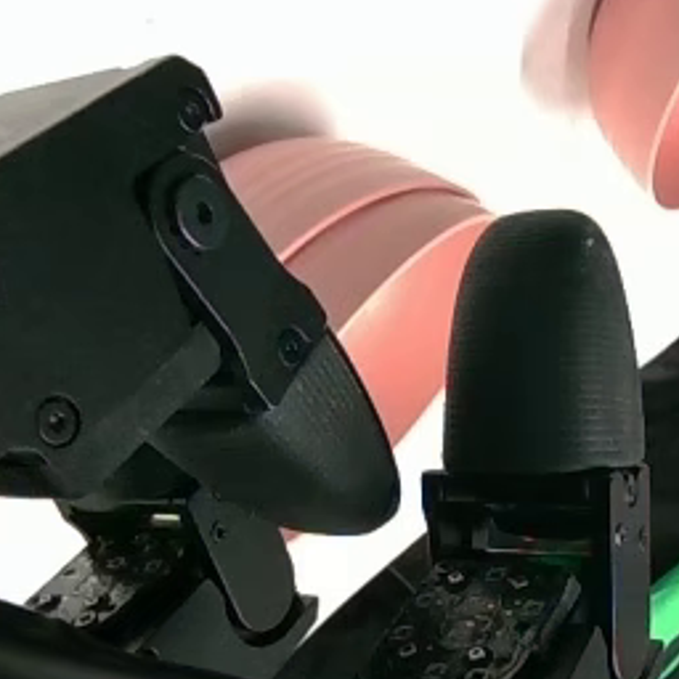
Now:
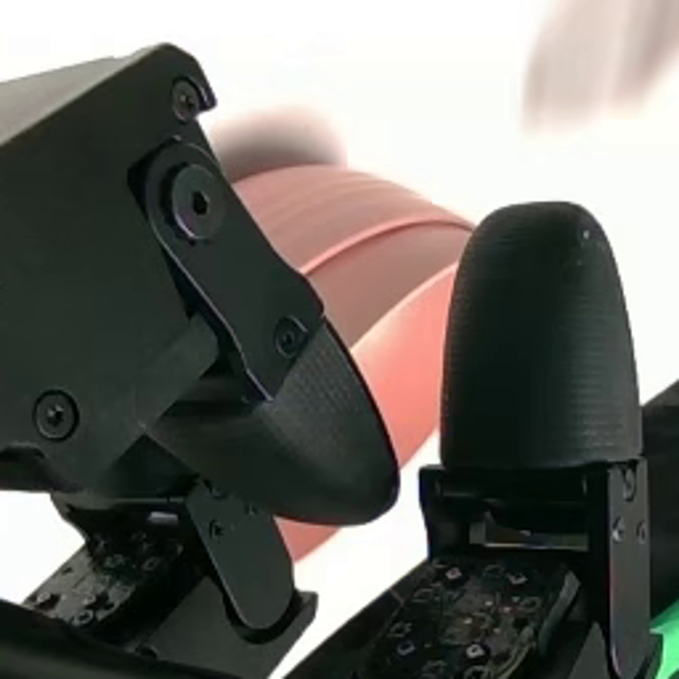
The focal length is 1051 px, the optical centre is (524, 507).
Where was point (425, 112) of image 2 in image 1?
[412, 85]
